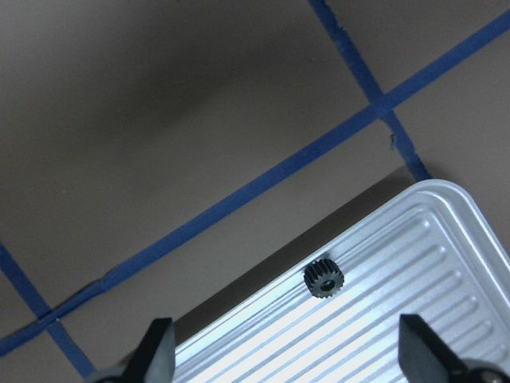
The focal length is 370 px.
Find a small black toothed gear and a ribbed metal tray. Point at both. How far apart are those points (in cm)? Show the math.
Small black toothed gear: at (323, 274), depth ~ 21.1 cm
Ribbed metal tray: at (425, 255), depth ~ 23.2 cm
Offset across the image ~ 6.8 cm
Depth offset = 23.2 - 21.1 = 2.1 cm
Straight-line distance = sqrt(offset across the image**2 + depth offset**2) = sqrt(6.8**2 + 2.1**2) = 7.1 cm
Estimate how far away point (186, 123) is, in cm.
21.9
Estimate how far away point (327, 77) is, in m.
0.221
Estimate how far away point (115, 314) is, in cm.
22.7
